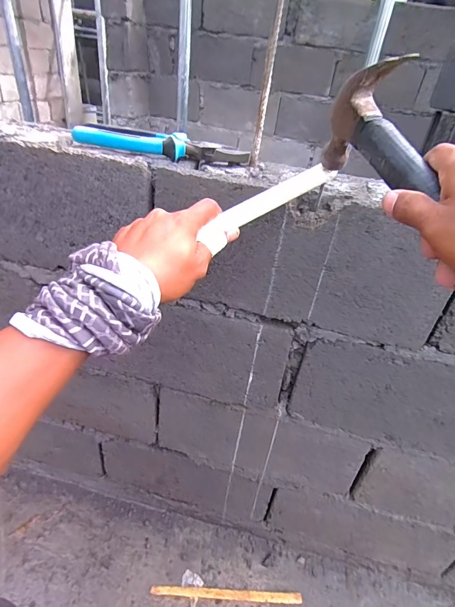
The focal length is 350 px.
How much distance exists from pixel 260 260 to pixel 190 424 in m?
0.401

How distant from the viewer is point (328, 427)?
2.065 feet

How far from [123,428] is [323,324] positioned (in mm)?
504

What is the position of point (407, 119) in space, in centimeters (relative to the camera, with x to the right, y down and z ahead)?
(87.9, -89.9, 172.9)

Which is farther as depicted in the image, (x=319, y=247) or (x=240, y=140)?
(x=240, y=140)

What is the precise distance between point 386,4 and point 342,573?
1825 millimetres

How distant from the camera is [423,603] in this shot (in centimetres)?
82.4

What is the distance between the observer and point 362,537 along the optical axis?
800mm

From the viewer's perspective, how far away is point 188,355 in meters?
0.605

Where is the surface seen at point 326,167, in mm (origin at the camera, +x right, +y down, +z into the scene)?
(107, -147, 383)

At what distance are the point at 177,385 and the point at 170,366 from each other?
0.047m

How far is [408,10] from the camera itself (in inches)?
61.35

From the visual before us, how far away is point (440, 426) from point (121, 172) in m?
0.615

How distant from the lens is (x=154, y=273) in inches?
11.88

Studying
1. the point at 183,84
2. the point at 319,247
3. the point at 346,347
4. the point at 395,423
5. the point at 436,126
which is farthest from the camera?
the point at 183,84

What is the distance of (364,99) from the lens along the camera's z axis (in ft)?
1.042

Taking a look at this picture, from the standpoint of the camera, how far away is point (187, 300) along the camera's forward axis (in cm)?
54.9

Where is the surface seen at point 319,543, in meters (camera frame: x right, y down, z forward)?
(0.223, 0.584, 0.863)

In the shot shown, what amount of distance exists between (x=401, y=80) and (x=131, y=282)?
6.415 feet

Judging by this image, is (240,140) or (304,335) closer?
(304,335)

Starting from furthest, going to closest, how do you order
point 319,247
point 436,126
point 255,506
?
1. point 436,126
2. point 255,506
3. point 319,247

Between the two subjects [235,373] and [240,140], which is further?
[240,140]

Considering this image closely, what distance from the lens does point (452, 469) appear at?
61.3cm
